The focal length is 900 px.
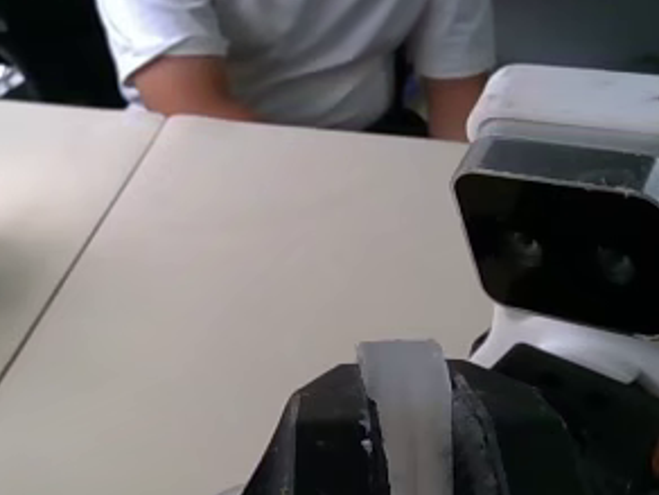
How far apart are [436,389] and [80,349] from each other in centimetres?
41.0

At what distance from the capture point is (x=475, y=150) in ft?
0.537

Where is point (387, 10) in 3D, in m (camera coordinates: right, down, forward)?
(0.064, -0.267, 1.042)

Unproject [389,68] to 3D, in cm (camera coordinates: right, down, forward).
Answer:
(7.2, -21.6, 111.6)

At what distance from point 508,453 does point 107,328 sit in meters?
0.434

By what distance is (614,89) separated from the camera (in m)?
0.159

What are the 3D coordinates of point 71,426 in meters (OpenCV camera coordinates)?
(-0.124, 0.086, 0.417)

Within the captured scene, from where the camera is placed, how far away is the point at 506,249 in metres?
0.170

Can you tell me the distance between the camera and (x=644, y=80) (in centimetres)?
15.9

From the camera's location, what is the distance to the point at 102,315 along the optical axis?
0.498 m

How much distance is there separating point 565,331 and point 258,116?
0.882 metres

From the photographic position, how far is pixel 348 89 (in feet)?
3.563

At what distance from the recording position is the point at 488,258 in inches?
6.90

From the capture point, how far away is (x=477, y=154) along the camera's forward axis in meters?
0.162

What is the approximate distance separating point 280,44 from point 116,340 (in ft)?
1.982

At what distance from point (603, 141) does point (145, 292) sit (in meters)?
0.399

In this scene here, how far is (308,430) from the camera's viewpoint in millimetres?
80

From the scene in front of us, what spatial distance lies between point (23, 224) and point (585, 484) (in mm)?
547
